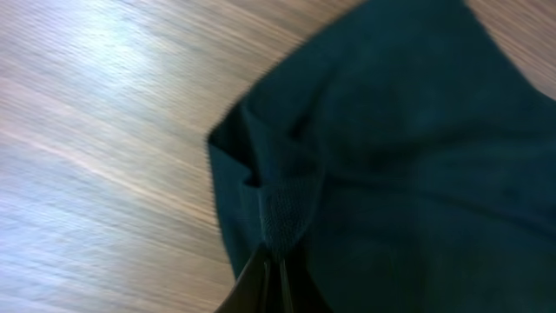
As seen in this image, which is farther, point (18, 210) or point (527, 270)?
point (527, 270)

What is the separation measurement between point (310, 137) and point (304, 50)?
0.057 metres

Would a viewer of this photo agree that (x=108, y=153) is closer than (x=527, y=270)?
Yes

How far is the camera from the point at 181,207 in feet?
0.616

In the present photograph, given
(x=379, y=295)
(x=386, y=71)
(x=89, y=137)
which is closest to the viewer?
(x=89, y=137)

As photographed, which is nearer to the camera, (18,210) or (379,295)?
(18,210)

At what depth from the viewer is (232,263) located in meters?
0.198

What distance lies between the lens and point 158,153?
18.0 cm

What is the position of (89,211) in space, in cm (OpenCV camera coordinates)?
(-12.1, 3.5, 17.9)

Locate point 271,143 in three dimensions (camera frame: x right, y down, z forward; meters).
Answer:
(-0.005, -0.010, 0.189)

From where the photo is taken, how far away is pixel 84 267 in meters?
0.185

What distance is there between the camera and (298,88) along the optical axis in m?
0.186

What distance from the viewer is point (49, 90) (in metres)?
0.165

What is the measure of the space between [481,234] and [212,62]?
24.3 centimetres

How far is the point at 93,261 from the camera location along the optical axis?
0.606 ft

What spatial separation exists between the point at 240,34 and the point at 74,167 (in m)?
0.132

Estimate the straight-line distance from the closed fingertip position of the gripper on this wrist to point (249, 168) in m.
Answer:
0.099

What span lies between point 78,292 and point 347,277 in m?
0.188

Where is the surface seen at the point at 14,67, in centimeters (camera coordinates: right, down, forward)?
(-15.2, -5.2, 16.1)

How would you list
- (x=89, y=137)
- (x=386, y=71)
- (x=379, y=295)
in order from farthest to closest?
(x=379, y=295), (x=386, y=71), (x=89, y=137)

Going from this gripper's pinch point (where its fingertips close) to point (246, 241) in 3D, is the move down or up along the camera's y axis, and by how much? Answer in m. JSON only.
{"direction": "down", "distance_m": 0.024}

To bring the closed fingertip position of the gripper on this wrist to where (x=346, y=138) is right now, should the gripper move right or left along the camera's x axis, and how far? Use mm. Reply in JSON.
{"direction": "right", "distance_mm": 48}

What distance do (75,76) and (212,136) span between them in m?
0.087

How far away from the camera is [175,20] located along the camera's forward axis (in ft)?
0.555

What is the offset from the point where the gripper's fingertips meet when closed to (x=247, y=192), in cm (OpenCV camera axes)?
(-2.0, -1.0, 9.5)

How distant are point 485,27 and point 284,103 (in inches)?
6.12

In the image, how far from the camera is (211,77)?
178 millimetres
